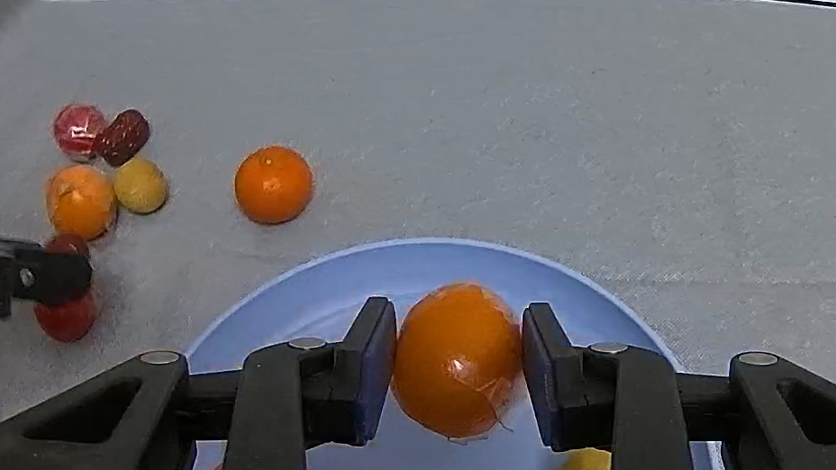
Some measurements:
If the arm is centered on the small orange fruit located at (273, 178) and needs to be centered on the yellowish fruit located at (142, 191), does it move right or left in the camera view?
Left
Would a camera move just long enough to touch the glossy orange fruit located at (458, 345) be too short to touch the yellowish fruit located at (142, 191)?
Yes
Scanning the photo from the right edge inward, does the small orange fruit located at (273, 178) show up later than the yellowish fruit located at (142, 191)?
No
